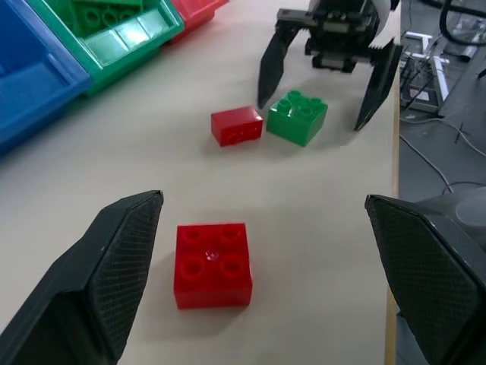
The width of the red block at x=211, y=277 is 3.0 centimeters.
